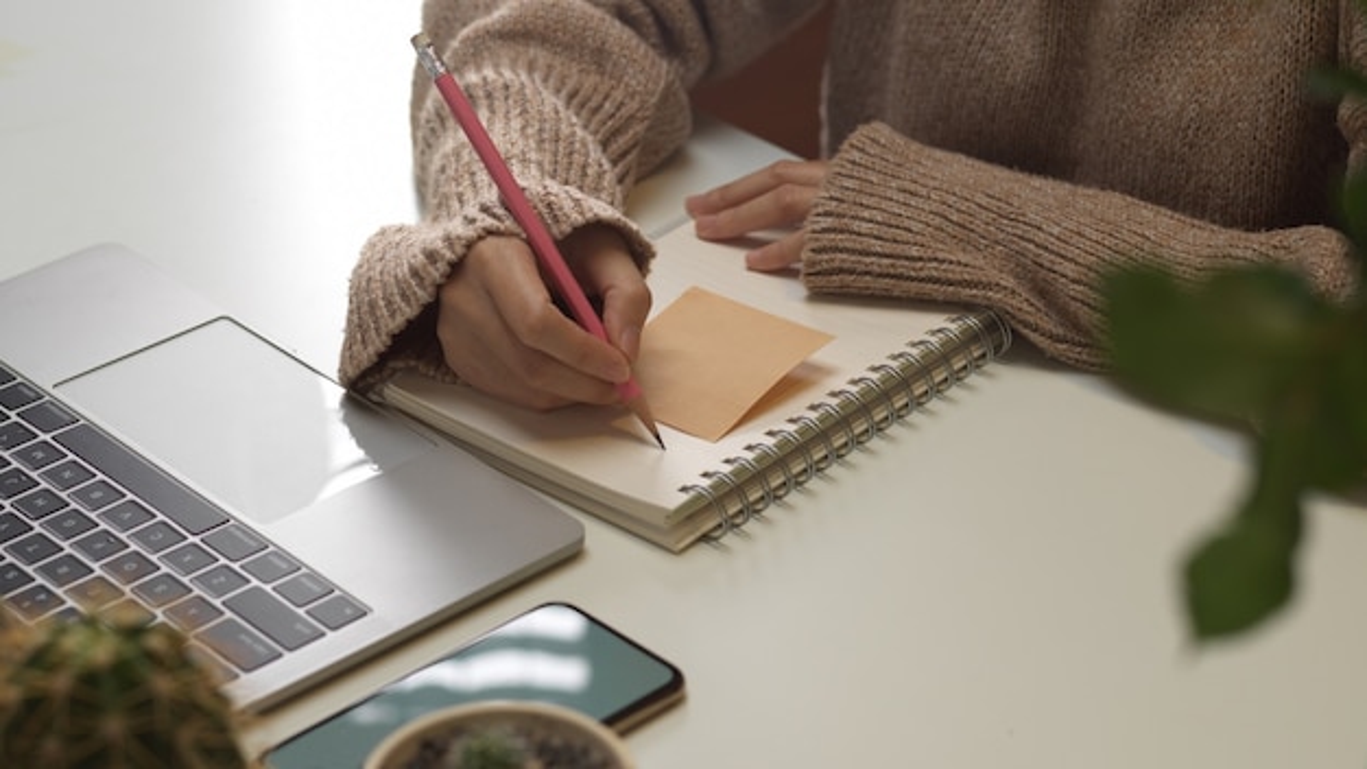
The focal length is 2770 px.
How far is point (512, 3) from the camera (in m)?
1.312
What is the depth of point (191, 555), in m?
1.019
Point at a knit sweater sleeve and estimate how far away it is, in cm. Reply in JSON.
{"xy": [1018, 241], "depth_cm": 118.2}
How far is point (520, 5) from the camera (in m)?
1.305
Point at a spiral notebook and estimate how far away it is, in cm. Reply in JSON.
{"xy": [763, 440], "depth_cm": 107.8}
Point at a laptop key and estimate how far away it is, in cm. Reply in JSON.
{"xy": [143, 479], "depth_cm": 106.4}
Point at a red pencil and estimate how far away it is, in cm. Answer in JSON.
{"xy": [527, 217], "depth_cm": 112.9}
